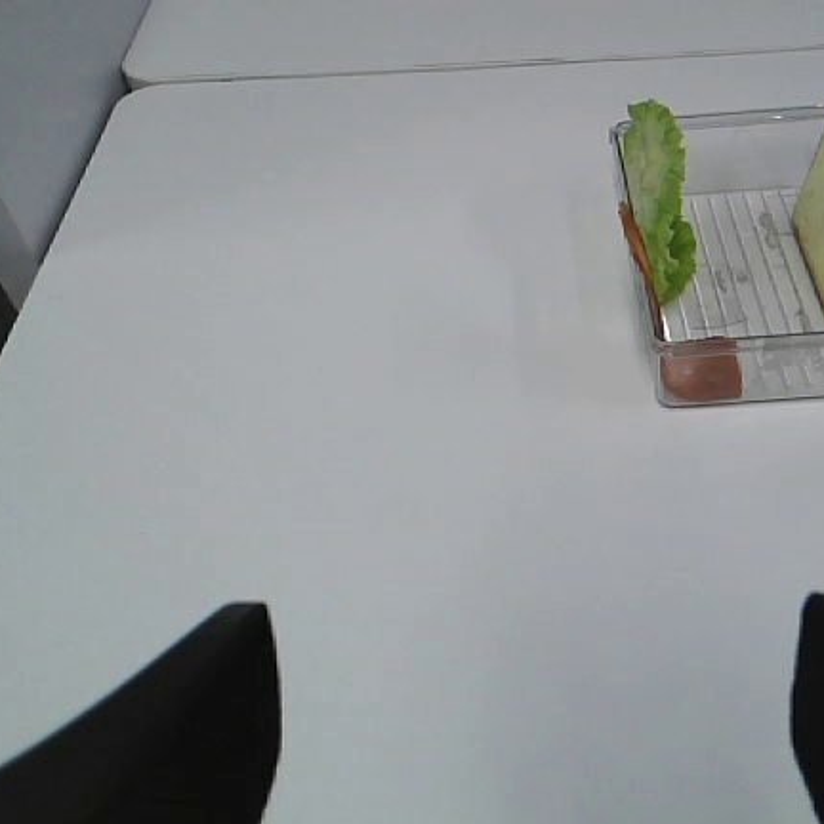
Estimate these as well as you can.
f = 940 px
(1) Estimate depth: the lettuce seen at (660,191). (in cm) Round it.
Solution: 48 centimeters.
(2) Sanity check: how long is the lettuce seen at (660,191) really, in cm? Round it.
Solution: 11 centimeters.
